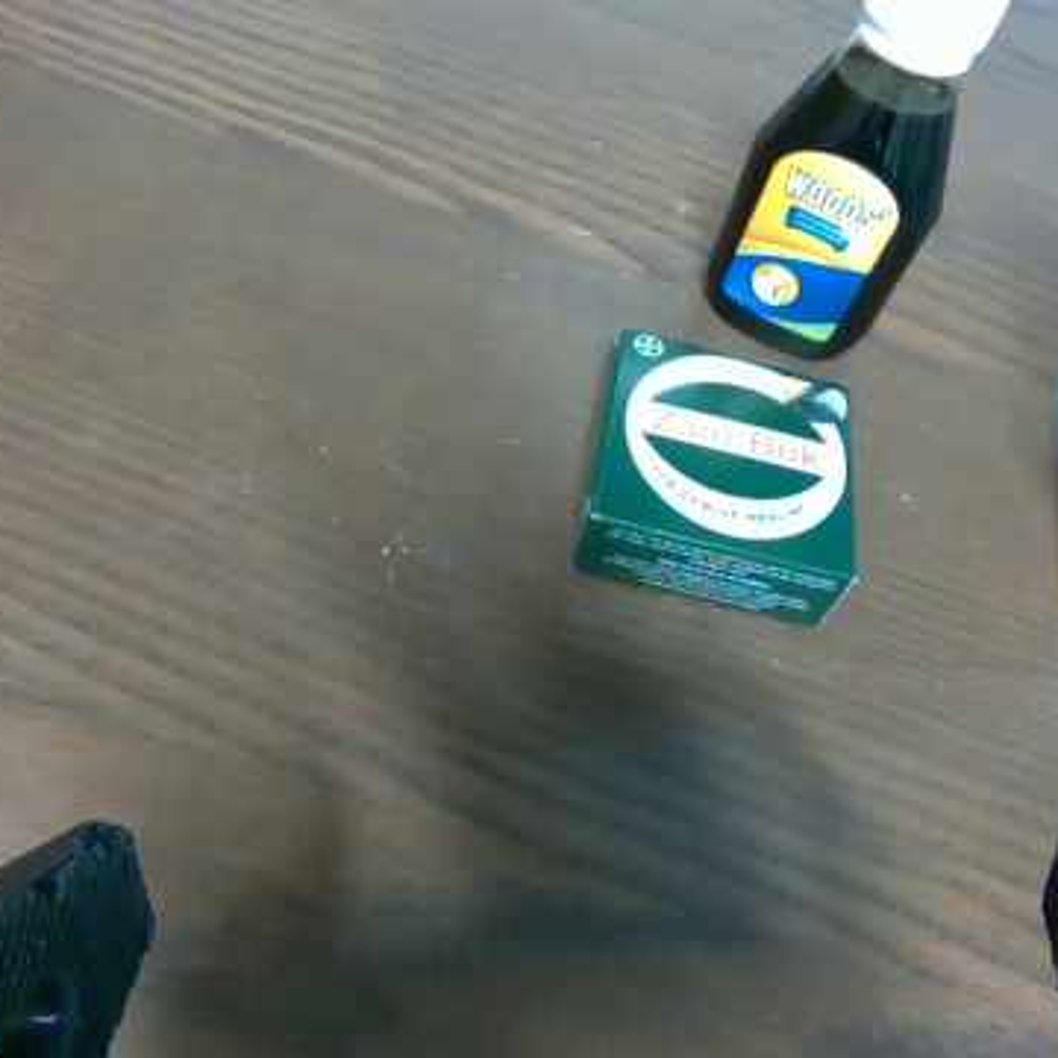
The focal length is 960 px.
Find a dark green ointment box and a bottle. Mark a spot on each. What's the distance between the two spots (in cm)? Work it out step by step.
Dark green ointment box: at (721, 498), depth ≈ 22.4 cm
Bottle: at (839, 195), depth ≈ 24.7 cm
Offset across the image ≈ 8.7 cm
Depth offset = 24.7 - 22.4 = 2.3 cm
Straight-line distance = √(offset across the image² + depth offset²) = √(8.7² + 2.3²) = 9.0 cm
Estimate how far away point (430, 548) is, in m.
0.23
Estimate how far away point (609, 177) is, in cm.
32.1
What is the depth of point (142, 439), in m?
0.23
